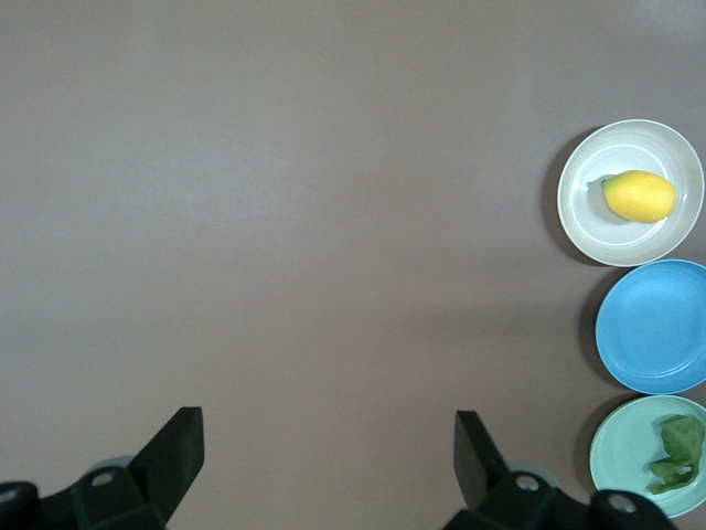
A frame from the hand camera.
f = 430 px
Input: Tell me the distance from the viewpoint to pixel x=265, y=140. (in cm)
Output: 59.6 cm.
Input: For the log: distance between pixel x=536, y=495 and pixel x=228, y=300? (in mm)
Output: 575 mm.
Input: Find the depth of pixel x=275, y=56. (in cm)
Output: 58.2 cm.
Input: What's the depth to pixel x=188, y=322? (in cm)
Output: 63.2 cm.
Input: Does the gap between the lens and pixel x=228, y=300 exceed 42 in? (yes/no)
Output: No.
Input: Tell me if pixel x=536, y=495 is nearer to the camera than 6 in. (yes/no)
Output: Yes.
